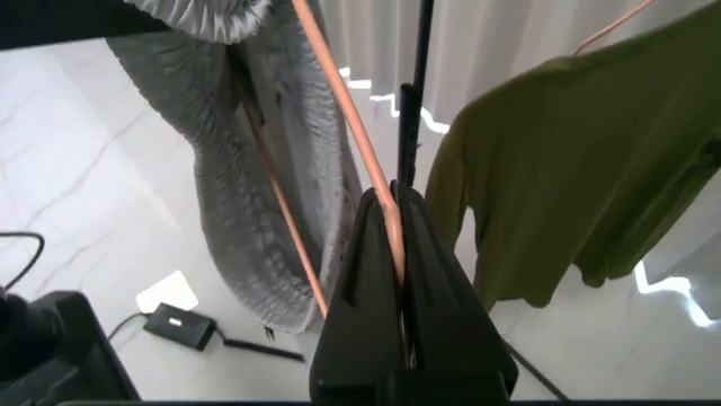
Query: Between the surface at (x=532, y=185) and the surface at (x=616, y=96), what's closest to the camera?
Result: the surface at (x=616, y=96)
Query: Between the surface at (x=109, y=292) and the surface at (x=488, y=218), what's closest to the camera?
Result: the surface at (x=488, y=218)
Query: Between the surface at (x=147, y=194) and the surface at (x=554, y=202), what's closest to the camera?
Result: the surface at (x=554, y=202)
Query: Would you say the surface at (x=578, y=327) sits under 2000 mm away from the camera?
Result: yes
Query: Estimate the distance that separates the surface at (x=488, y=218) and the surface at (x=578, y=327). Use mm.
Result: around 823 mm
